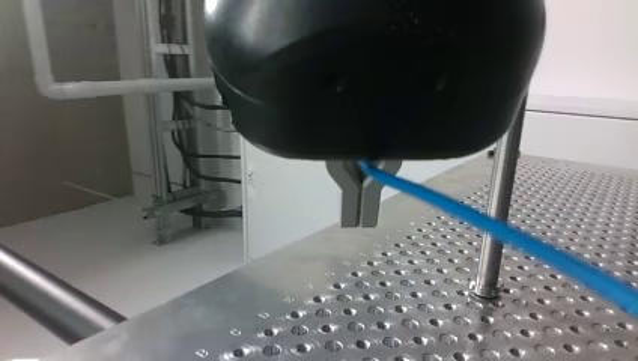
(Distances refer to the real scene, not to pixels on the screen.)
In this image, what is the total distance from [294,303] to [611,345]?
15.9cm

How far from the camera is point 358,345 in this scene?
0.717 ft

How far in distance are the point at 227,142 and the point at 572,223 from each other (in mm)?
1742

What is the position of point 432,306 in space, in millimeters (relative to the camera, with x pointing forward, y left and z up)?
(253, -60, -61)

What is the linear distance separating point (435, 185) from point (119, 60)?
89.95 inches

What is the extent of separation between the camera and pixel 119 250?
1.892 meters

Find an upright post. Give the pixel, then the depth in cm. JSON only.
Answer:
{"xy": [498, 203], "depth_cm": 25.0}

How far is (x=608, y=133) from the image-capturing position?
1.002 meters

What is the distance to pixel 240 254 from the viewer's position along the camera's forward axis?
1.869 meters

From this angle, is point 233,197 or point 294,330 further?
point 233,197

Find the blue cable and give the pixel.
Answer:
(483, 226)

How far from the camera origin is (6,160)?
79.06 inches

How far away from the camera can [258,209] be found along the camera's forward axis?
5.566 ft

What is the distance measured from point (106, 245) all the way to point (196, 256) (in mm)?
408

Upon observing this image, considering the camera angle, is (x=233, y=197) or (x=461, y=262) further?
(x=233, y=197)

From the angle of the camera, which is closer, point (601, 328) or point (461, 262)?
point (601, 328)

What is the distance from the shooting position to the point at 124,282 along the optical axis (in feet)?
5.420

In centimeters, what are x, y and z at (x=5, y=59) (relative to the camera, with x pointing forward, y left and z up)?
(192.1, 134.3, 57.1)

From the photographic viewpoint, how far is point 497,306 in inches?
10.27
